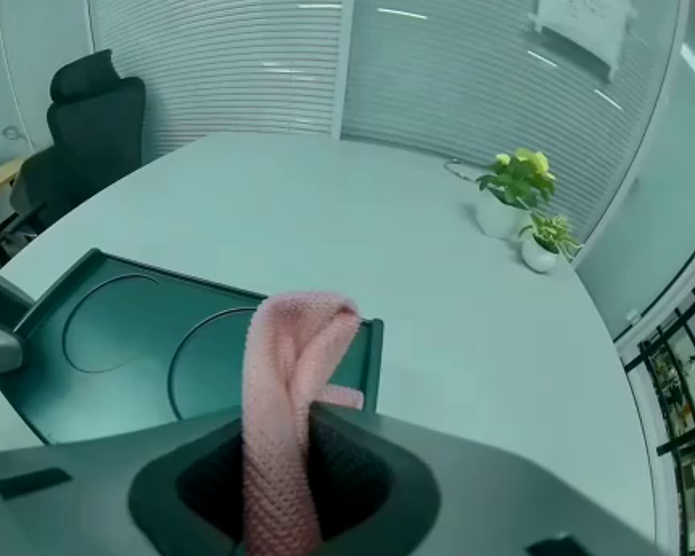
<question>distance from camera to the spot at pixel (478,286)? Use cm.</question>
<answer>30.0 centimeters</answer>
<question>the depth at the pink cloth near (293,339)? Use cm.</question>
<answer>9.7 centimeters</answer>
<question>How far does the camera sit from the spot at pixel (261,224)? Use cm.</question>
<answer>31.7 centimeters</answer>
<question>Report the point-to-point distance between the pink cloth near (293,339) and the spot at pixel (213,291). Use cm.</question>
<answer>8.1 centimeters</answer>
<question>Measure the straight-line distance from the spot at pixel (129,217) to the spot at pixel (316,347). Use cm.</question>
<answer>40.4 centimeters</answer>
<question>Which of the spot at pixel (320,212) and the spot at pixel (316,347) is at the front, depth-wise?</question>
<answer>the spot at pixel (316,347)</answer>
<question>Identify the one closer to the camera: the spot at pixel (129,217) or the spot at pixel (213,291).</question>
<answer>the spot at pixel (213,291)</answer>
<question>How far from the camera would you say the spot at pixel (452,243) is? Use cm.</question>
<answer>35.9 centimeters</answer>
